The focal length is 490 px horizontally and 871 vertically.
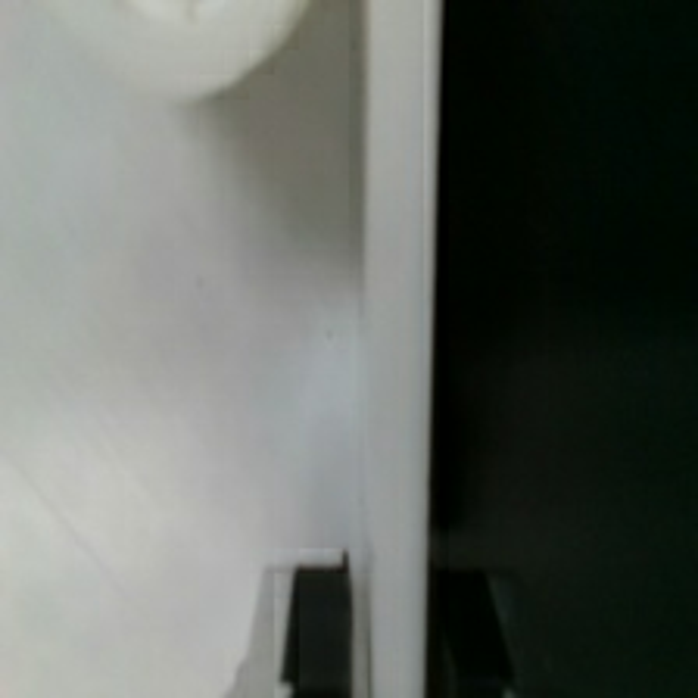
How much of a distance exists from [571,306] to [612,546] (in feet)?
0.10

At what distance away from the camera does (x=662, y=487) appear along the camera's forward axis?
9.6cm

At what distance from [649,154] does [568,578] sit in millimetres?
48

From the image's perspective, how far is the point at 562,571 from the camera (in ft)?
0.33

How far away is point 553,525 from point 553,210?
1.40 inches

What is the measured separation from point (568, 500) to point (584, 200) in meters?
0.03

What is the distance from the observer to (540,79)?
0.08 metres

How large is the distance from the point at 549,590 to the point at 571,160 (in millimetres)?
49

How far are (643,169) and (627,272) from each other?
10mm

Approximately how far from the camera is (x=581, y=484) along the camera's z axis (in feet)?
0.31

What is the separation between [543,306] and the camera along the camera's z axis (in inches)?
3.46

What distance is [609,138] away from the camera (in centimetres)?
8.2

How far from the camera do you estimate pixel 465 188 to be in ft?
0.28

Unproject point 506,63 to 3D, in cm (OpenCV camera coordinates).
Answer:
(2.5, -2.5, 8.0)

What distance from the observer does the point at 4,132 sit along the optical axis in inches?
3.65

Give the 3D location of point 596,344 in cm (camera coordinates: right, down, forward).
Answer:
(4.4, 0.0, 9.0)

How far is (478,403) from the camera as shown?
92 mm

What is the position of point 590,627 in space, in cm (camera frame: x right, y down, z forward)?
(4.9, 3.3, 10.2)
